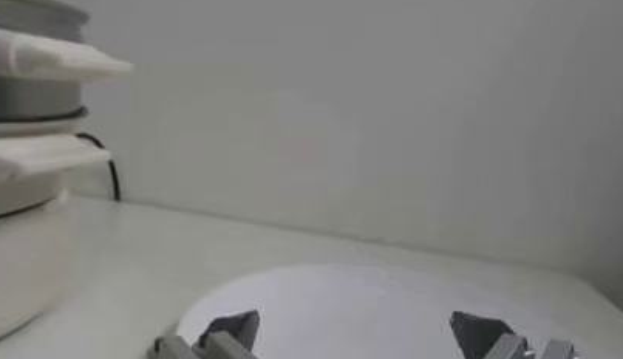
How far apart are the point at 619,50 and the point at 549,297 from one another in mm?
312

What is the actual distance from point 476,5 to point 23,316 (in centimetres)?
56.4

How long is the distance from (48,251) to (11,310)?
0.150 ft

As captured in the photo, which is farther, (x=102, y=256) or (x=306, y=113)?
(x=306, y=113)

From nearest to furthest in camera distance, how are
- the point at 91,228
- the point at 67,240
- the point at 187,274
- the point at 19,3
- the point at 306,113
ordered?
the point at 19,3, the point at 67,240, the point at 187,274, the point at 91,228, the point at 306,113

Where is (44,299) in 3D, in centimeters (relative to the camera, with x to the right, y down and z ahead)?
(-19.2, 8.7, 36.8)

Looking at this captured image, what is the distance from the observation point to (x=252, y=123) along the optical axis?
0.67m

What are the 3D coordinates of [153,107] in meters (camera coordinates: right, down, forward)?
(-0.205, -0.093, 0.674)

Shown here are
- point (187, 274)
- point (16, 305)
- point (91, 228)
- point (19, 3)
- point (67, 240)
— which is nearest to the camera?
point (19, 3)

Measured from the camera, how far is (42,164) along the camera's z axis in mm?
292

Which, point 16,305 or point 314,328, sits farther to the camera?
point 314,328

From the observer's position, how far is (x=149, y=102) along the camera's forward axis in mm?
673

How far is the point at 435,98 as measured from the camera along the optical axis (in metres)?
0.64

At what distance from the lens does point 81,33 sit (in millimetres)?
363

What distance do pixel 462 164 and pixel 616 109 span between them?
7.85 inches

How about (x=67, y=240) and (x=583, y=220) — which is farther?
(x=583, y=220)

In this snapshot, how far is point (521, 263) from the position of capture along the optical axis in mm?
663

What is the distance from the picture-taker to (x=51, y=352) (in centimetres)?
33.7

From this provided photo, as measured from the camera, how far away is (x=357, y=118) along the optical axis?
650 mm

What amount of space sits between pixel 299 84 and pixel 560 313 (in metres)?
0.41

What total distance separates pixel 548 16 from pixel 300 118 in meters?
0.33

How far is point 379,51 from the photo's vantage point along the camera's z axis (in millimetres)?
633

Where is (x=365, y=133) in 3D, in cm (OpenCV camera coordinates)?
(7.0, -5.8, 65.3)
